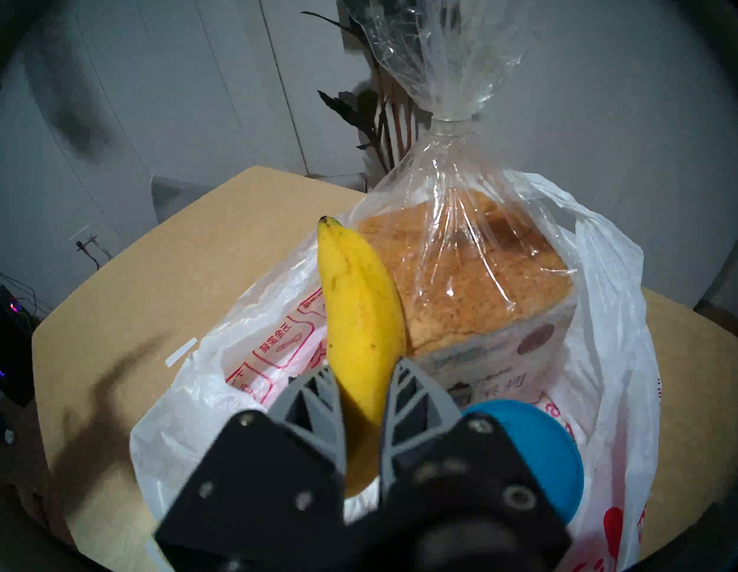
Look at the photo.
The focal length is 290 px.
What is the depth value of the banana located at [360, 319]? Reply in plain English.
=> About 111 millimeters from the camera.
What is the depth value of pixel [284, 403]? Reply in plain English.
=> About 86 millimeters from the camera.
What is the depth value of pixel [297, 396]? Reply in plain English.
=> About 90 millimeters from the camera.
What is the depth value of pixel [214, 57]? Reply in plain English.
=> About 1715 millimeters from the camera.
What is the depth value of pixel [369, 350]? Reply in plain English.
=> About 107 millimeters from the camera.
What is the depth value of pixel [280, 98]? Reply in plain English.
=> About 1868 millimeters from the camera.
